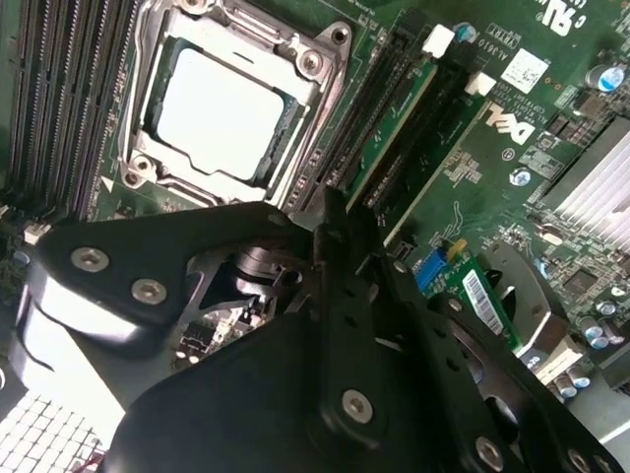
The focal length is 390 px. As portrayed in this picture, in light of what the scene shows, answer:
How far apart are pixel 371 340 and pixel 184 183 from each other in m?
0.12

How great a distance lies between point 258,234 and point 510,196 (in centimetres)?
11.8

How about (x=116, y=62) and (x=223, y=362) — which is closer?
(x=223, y=362)

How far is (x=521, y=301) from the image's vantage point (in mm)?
128

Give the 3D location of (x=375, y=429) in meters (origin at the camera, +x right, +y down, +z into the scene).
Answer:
(0.010, 0.032, 0.063)

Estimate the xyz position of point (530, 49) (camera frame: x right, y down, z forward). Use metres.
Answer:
(0.079, -0.067, 0.140)

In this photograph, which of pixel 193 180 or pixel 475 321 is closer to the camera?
pixel 475 321

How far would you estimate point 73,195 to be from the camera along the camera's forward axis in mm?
183

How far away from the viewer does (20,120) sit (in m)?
0.17

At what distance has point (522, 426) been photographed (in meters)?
0.09

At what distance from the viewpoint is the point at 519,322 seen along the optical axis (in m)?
0.12

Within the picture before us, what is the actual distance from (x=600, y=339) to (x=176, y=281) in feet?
0.69

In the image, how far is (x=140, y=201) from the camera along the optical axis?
18.3 cm

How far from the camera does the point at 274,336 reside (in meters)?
0.08

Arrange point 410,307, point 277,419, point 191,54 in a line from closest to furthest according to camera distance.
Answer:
point 277,419 < point 410,307 < point 191,54

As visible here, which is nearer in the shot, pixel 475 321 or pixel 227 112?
pixel 475 321

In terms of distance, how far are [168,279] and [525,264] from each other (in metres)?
0.12

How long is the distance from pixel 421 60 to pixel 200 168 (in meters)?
0.10

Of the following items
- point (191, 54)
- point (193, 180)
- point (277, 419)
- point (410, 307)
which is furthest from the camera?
point (193, 180)

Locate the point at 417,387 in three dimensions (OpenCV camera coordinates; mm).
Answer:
(22, 33, 82)

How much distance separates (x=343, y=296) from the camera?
0.09 meters

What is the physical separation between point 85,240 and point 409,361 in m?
0.07

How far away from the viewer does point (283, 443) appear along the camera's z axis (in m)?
0.06
